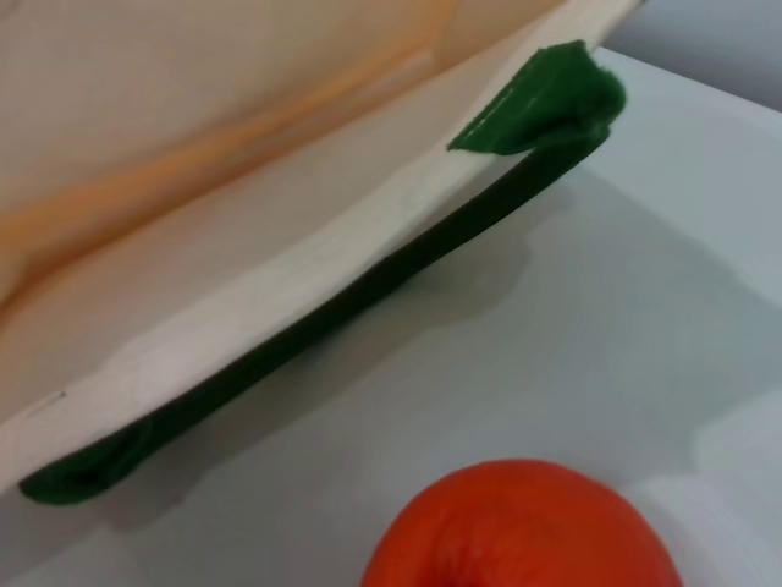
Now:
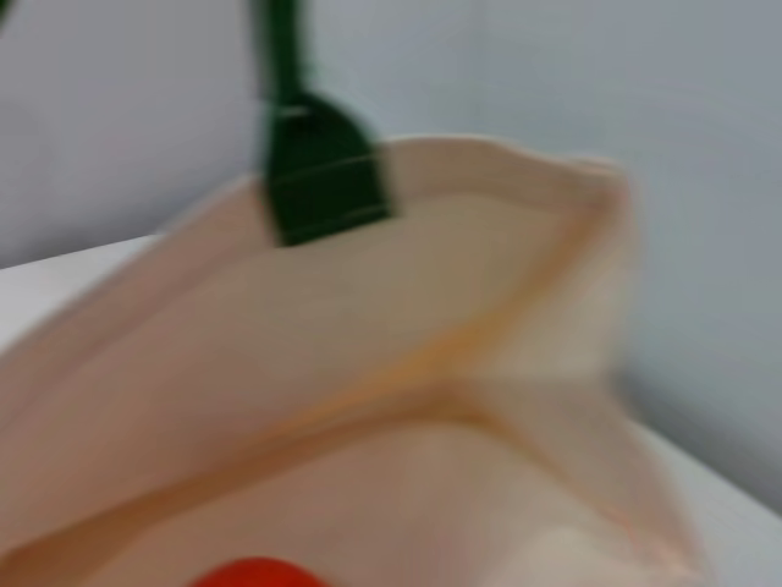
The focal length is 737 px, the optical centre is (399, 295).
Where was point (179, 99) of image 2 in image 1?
out of view
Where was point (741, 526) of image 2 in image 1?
[755, 146]
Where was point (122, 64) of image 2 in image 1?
out of view
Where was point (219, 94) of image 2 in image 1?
out of view
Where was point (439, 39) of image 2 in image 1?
out of view
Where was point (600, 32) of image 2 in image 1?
out of view
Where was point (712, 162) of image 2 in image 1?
out of view
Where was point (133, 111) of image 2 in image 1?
out of view
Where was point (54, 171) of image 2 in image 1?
out of view
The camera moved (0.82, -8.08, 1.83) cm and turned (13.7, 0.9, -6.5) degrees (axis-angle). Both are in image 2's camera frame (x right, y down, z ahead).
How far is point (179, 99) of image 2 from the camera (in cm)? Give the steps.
Match in image 1: out of view, so can't triangulate
Depth ≈ 78.0 cm
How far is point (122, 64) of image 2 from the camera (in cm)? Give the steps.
Match in image 1: out of view, so can't triangulate
Depth ≈ 73.3 cm
